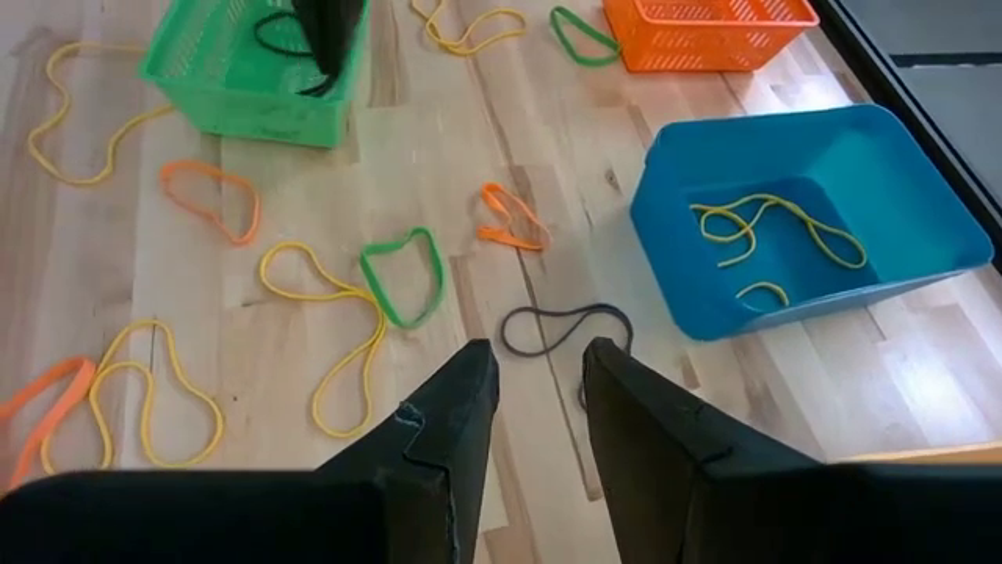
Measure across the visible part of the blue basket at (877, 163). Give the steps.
Actual size ~ 19.2 cm
Opposite edges: (641, 244), (939, 173)
Apparent size = sqrt((939 - 641)**2 + (244 - 173)**2) = 306 px
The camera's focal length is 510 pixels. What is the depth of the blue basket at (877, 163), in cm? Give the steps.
Distance from the camera = focal length * actual size / apparent size = 510 * 19.2 / 306 = 32.0 cm
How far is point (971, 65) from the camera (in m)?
1.965
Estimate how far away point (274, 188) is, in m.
0.323
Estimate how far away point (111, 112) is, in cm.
33.1
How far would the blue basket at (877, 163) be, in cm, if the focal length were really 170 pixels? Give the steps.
Distance from the camera = focal length * actual size / apparent size = 170 * 19.2 / 306 = 10.7 cm
